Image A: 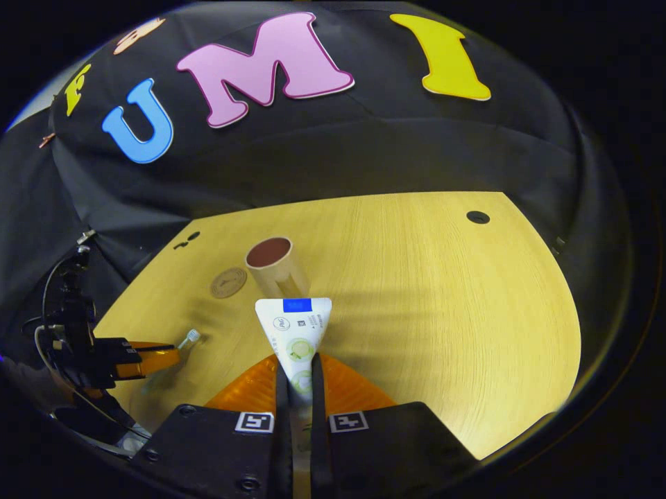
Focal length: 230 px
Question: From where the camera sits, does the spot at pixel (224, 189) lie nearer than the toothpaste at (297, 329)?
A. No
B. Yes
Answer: A

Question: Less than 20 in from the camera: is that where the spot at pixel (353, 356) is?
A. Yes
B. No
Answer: A

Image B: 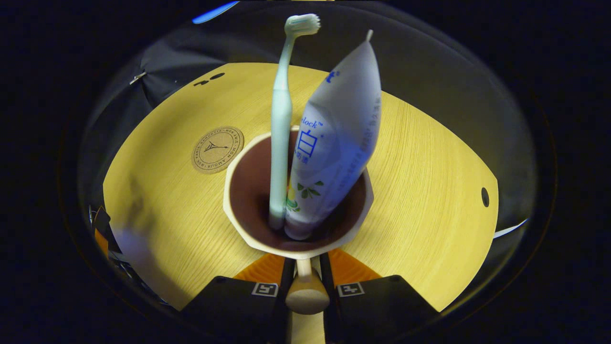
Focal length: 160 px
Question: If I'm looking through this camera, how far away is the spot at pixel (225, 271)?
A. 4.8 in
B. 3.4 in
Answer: A

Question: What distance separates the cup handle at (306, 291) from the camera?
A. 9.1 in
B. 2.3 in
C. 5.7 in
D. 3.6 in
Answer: B

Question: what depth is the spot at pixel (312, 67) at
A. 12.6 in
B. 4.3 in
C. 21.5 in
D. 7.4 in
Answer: A

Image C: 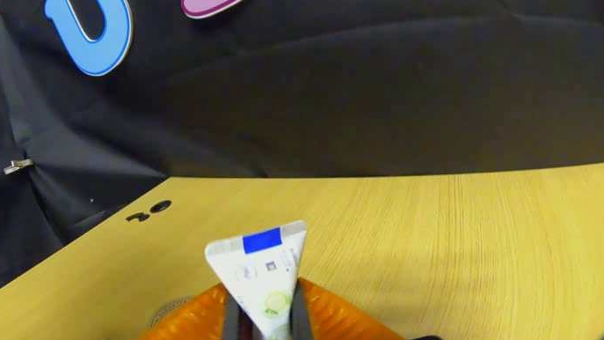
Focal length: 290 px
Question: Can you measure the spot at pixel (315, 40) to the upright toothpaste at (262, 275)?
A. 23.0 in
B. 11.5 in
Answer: B

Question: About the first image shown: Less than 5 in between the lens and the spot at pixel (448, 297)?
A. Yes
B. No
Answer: B

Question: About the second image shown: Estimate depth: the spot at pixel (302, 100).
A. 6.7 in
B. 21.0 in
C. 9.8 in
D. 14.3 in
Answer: C

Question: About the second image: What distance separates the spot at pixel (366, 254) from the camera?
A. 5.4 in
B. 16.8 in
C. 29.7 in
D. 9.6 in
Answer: A

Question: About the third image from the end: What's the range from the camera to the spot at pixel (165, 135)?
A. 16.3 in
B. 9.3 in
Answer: A

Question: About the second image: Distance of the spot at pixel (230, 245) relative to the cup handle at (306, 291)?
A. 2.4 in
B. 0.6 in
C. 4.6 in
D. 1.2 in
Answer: C

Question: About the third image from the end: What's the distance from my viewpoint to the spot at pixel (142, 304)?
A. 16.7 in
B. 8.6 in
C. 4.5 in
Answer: A

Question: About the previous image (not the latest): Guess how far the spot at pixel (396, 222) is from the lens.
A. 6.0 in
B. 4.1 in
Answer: A

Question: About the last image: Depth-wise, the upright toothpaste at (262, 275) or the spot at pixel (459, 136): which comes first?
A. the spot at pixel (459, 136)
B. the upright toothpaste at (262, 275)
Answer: B

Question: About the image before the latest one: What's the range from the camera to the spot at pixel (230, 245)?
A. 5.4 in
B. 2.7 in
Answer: A

